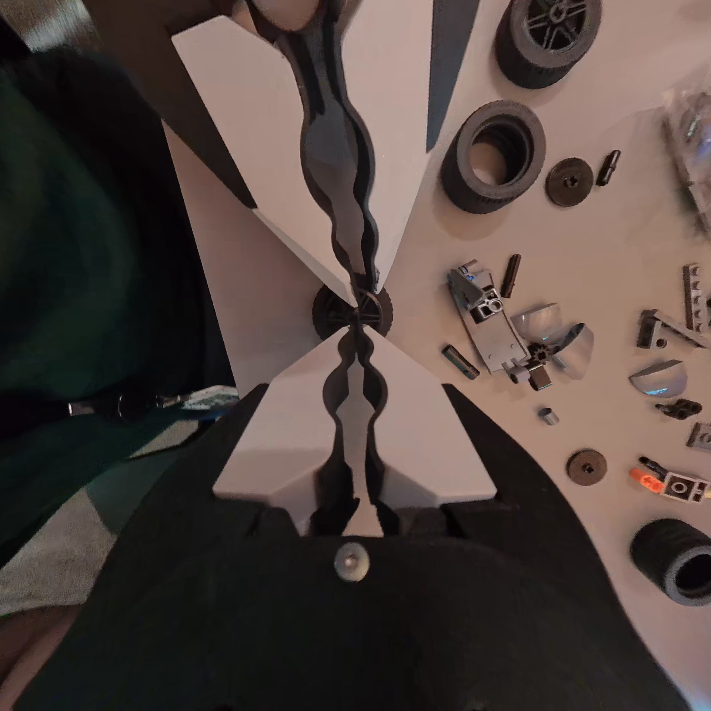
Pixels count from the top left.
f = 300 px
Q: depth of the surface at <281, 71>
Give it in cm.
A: 7.7
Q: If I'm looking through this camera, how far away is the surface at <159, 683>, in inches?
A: 1.5
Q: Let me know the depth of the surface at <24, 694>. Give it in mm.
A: 40
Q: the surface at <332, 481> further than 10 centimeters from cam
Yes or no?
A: No.
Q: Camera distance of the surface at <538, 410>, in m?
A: 0.183
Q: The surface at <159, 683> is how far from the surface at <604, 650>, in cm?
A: 5.9
